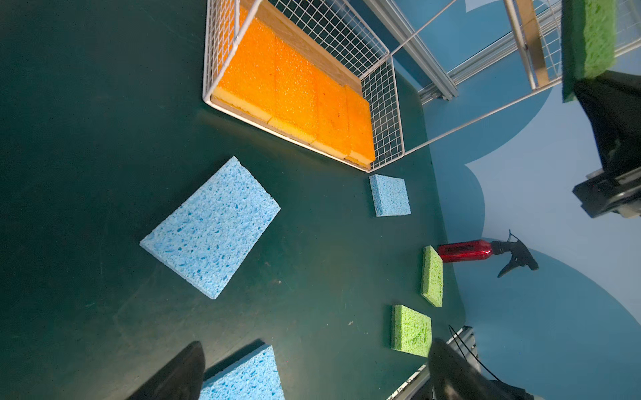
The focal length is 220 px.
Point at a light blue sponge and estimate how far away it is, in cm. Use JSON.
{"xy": [388, 188], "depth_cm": 45.7}
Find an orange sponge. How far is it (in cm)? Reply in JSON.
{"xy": [245, 88], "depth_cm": 24.4}
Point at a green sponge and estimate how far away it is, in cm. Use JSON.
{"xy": [410, 324], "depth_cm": 40.7}
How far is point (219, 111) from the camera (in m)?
0.26
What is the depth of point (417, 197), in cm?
58.9
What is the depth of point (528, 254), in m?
0.49
